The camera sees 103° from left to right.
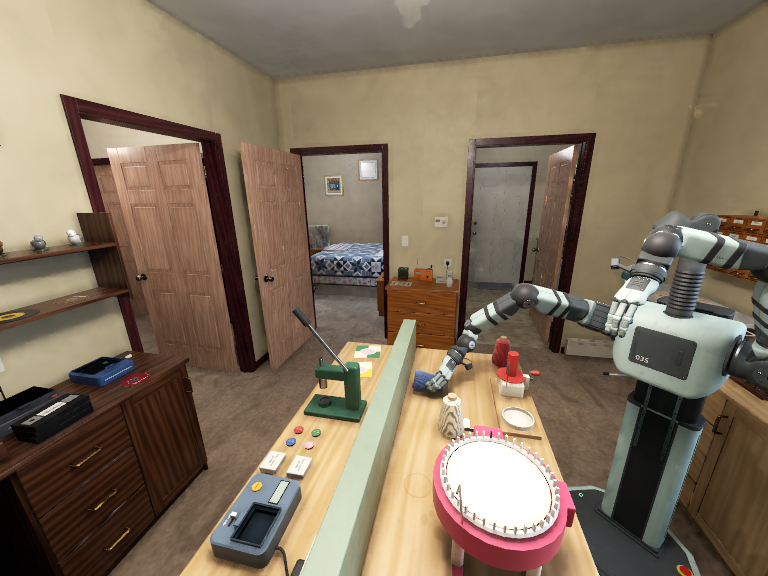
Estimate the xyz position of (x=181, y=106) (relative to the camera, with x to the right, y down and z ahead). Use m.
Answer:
(-1.366, -1.224, 2.076)

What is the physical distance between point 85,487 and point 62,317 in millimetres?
790

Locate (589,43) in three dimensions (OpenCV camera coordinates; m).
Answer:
(1.622, -1.930, 2.430)

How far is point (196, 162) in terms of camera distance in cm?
240.7

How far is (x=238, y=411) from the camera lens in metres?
2.44

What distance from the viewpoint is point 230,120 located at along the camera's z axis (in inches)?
99.56

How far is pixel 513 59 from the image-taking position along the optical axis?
260.6 cm

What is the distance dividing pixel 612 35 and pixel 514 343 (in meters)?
2.78

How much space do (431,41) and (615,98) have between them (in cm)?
158.7

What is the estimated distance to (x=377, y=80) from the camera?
2.87 m

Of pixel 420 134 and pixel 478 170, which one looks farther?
pixel 478 170

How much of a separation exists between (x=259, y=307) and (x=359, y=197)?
4.48m

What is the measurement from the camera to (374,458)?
69.8cm

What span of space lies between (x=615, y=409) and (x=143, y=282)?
4227mm

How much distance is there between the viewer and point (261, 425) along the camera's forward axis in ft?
7.50

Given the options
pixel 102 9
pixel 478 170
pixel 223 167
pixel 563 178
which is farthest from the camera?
pixel 478 170

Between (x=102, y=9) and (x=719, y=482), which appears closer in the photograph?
(x=719, y=482)

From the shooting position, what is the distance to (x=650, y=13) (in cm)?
203.0

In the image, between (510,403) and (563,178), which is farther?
(563,178)

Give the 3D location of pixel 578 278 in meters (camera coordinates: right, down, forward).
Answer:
(1.891, -0.092, 2.993)

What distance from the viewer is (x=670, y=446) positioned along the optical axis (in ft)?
3.66

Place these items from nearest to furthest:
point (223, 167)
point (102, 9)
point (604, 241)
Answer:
point (102, 9), point (223, 167), point (604, 241)

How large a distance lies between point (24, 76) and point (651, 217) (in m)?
4.16
